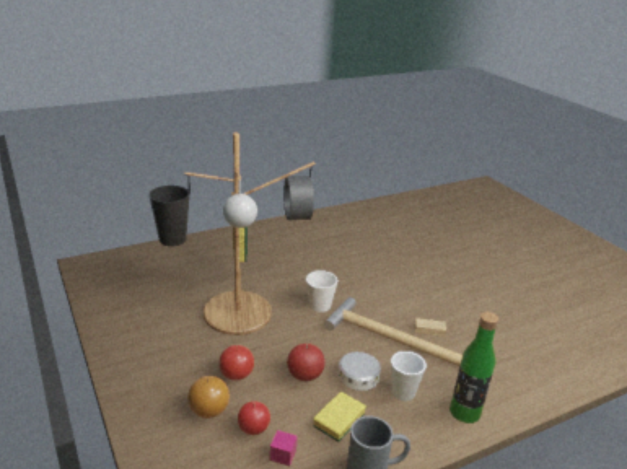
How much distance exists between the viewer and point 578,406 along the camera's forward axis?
47.07 inches

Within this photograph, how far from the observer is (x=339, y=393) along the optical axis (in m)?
1.150

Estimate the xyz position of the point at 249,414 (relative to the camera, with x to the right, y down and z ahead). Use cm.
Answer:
(-11.4, 32.3, 105.0)

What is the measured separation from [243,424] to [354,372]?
257 millimetres

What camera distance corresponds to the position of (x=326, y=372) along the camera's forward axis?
1.234 meters

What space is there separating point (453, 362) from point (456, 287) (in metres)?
0.314

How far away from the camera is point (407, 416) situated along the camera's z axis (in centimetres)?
114.2

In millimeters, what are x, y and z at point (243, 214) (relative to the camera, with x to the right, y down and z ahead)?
(-135, -38, 1131)

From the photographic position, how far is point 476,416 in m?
1.128

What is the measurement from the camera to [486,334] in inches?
41.32

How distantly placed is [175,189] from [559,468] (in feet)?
5.226

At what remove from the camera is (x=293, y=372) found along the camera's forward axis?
1.176 meters

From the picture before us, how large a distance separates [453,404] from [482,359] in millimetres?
134

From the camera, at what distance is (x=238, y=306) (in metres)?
1.370

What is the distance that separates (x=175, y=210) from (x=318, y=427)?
0.507 meters

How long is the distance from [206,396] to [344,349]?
35.5 centimetres

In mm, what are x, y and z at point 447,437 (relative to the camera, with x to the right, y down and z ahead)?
(247, 378, 1102)

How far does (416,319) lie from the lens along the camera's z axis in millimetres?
1378
